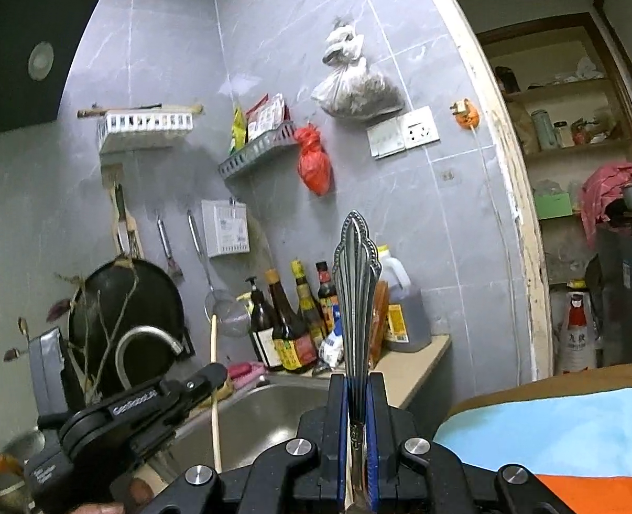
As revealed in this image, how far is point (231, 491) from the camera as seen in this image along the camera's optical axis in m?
0.06

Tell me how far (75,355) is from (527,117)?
2.23 meters

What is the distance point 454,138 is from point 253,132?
53.1 centimetres

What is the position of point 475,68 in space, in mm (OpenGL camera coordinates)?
(337, 439, -572)

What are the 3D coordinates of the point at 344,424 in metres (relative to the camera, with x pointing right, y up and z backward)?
(0.008, -0.049, -0.085)

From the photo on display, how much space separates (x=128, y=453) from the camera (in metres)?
0.17

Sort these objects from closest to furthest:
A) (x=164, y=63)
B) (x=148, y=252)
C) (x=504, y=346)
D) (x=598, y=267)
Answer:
(x=504, y=346) → (x=148, y=252) → (x=164, y=63) → (x=598, y=267)

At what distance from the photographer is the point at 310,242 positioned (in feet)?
3.10

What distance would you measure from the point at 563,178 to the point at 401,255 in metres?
1.48

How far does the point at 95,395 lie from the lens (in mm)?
427

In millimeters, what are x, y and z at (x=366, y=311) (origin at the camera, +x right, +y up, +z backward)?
(18, -19, -112)

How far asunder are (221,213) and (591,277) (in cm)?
163.5

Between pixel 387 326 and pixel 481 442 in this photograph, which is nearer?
pixel 481 442

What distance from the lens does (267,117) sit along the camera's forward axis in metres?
0.84

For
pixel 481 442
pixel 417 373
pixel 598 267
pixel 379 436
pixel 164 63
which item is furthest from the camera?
pixel 598 267

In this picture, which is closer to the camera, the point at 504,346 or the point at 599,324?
the point at 504,346

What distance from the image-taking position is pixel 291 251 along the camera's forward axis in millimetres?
997

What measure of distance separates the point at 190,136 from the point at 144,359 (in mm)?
655

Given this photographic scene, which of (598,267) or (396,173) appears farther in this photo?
(598,267)

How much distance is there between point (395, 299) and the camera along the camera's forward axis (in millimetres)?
700

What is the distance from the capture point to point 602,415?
0.24 metres

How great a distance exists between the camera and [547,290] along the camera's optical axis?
0.60 m

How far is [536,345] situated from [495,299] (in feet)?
0.51
